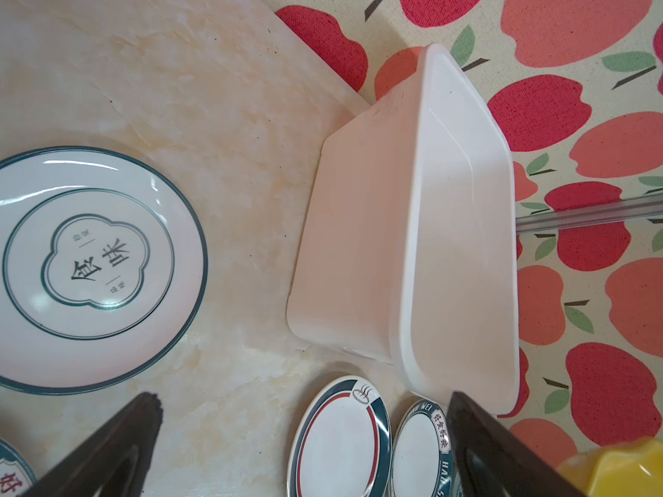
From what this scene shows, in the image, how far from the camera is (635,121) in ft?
1.80

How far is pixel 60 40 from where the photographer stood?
0.23 meters

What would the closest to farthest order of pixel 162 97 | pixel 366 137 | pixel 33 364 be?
pixel 33 364
pixel 162 97
pixel 366 137

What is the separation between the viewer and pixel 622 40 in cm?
43.1

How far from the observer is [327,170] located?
401mm

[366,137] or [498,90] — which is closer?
[366,137]

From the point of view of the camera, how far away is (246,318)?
327 millimetres

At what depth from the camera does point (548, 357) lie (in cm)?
76.8

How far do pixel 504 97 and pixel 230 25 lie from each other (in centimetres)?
45.1

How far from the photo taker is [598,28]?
1.374 feet

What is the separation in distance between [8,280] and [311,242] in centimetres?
27.6

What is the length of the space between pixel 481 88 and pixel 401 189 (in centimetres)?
36.1

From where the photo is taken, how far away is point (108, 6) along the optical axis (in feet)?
0.84

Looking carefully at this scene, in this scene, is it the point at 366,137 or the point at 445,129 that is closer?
the point at 366,137

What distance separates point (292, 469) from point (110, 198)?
318 mm

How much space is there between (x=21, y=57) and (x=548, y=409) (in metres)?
1.03

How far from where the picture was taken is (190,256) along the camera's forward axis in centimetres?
27.9

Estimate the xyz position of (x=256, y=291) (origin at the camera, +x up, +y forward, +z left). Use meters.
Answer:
(-0.046, 0.339, 0.089)

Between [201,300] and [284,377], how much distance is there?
0.14m

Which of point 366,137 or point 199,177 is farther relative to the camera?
point 366,137

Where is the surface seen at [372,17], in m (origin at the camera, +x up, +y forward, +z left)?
(0.305, 0.415, -0.056)

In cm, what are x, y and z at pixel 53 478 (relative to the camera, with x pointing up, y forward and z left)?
(-4.5, 5.7, 5.8)

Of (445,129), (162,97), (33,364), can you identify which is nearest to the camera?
(33,364)
